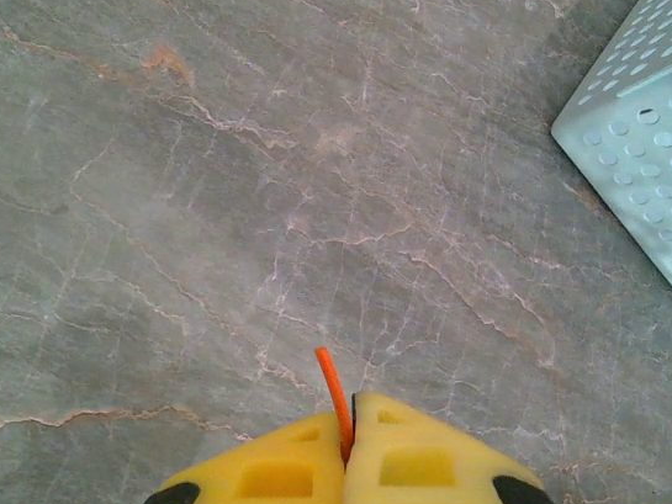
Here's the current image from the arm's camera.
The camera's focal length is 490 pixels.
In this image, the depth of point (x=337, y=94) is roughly 0.222m.
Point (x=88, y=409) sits 0.161m from the camera.
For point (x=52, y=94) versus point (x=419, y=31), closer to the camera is point (x=52, y=94).
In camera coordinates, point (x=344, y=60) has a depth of 0.226m.
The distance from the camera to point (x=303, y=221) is 0.205m.
